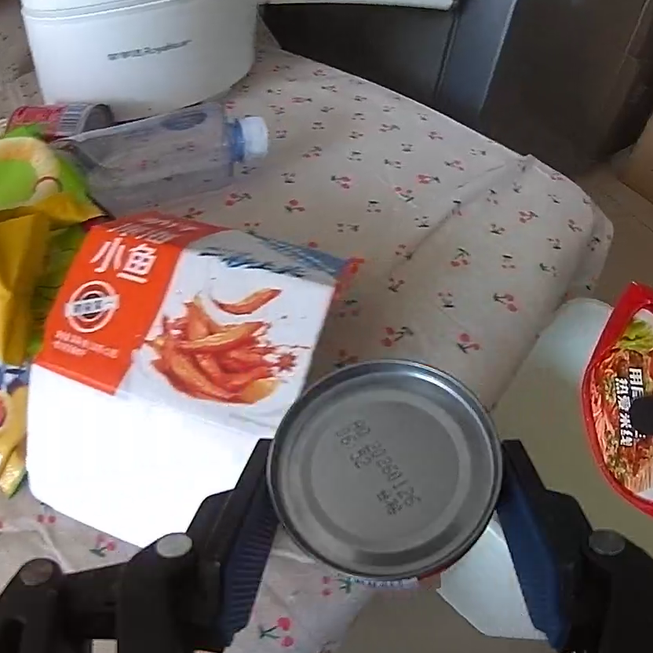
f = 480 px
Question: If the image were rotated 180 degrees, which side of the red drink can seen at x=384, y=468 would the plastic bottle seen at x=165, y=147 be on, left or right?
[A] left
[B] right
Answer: [B] right

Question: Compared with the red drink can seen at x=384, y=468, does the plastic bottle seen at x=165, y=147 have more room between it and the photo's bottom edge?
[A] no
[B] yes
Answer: [B] yes

